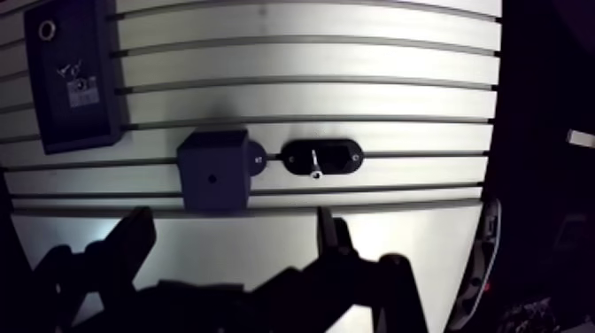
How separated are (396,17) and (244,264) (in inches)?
15.84

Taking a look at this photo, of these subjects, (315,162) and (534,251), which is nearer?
(315,162)

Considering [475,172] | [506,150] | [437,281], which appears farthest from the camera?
[506,150]

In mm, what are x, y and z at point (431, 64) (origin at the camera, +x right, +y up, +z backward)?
(179, 145, -400)

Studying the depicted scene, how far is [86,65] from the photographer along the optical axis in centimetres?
37.1

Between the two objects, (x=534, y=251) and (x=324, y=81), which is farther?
(x=534, y=251)

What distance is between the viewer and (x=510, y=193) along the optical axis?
5.068ft

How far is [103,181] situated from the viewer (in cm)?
44.0

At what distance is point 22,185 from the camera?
43.4cm

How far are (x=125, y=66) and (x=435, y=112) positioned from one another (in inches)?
16.27

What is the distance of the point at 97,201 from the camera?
45.3 cm

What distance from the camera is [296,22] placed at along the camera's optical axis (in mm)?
376

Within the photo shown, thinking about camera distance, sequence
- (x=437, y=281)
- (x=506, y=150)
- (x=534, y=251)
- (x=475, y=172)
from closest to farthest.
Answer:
(x=475, y=172) → (x=437, y=281) → (x=506, y=150) → (x=534, y=251)

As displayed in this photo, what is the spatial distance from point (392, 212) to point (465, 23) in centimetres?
28.5

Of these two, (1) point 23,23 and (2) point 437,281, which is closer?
(1) point 23,23

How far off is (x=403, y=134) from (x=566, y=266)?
7.903 ft

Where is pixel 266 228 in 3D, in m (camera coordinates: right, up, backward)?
(-0.038, -0.073, -0.469)

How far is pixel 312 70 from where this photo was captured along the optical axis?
0.399 metres

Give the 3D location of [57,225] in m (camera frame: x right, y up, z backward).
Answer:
(-0.385, -0.081, -0.451)

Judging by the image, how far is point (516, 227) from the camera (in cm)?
163.3

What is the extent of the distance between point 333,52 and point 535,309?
2379mm

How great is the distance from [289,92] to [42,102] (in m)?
0.348

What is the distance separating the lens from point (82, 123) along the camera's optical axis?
1.314ft
